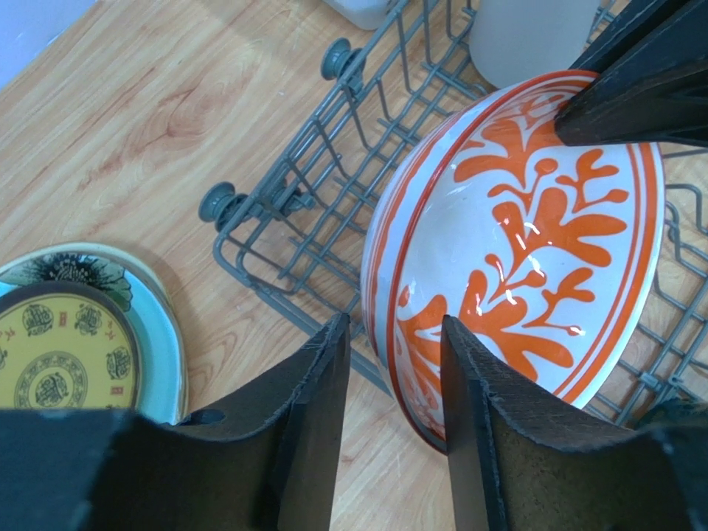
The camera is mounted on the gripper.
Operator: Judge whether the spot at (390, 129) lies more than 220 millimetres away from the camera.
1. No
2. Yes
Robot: 2. Yes
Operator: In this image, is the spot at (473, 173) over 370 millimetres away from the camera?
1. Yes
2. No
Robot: 2. No
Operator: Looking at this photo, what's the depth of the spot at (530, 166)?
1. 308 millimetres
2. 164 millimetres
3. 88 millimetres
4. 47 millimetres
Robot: 2. 164 millimetres
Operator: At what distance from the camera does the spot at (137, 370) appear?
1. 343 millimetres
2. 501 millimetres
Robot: 1. 343 millimetres
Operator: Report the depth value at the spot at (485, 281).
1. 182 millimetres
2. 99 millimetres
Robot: 1. 182 millimetres
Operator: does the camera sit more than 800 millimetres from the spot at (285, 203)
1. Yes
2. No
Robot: 2. No
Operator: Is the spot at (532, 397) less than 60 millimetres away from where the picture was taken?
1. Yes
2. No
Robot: 2. No
